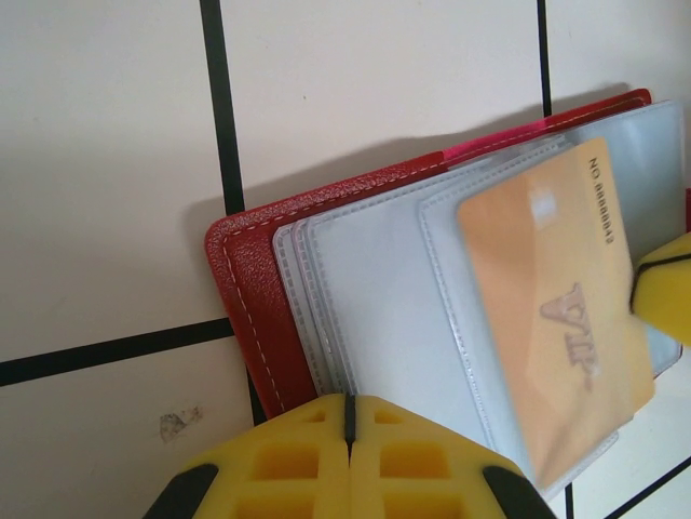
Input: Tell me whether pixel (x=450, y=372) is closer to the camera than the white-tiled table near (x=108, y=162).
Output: no
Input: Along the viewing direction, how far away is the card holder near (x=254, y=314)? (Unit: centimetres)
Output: 8.3 centimetres
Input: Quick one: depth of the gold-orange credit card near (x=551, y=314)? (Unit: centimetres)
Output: 11.2 centimetres
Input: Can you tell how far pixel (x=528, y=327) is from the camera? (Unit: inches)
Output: 4.3 inches
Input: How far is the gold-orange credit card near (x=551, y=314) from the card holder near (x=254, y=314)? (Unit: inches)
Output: 3.1 inches
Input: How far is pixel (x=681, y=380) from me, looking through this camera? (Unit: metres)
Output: 0.174 metres
